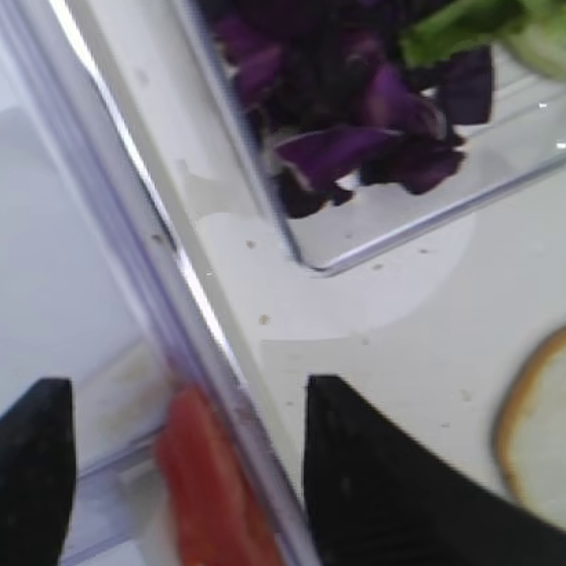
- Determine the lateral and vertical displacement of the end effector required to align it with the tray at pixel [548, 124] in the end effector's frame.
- right by 12.9 centimeters, then up by 3.0 centimeters
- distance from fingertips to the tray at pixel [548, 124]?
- 19.3 centimeters
